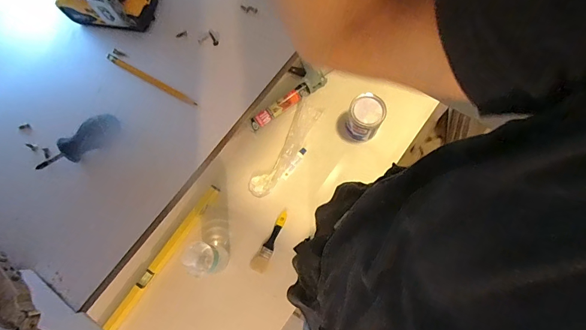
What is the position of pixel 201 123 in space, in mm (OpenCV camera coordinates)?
(-117, -52, 433)

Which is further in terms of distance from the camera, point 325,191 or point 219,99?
point 325,191

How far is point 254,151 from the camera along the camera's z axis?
102.8cm

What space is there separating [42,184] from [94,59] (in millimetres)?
165

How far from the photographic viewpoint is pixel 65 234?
1.243 feet

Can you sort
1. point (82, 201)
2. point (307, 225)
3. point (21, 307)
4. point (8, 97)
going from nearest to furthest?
point (21, 307) < point (82, 201) < point (8, 97) < point (307, 225)

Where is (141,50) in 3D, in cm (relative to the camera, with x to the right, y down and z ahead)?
(-19.3, -14.6, 43.5)

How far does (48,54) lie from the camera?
1.433ft

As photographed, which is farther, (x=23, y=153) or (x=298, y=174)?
(x=298, y=174)

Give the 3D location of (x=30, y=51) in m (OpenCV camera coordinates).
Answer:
(-0.346, -0.149, 0.449)

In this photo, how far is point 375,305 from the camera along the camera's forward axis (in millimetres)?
286

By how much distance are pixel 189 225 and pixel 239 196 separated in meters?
0.16

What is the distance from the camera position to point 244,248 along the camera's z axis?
38.01 inches

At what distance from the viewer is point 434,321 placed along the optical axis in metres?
0.21

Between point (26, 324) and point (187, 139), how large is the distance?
0.24 meters

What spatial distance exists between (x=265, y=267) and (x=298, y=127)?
41.4cm

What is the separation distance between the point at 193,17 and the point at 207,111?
130 mm

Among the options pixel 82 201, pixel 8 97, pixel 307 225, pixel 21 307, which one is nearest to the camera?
pixel 21 307

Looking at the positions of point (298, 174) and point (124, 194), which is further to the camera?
point (298, 174)

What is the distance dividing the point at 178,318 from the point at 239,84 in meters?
0.74

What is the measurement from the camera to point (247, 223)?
98.1 cm

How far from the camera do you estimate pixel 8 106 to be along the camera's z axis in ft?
1.39

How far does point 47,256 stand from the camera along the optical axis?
369 millimetres
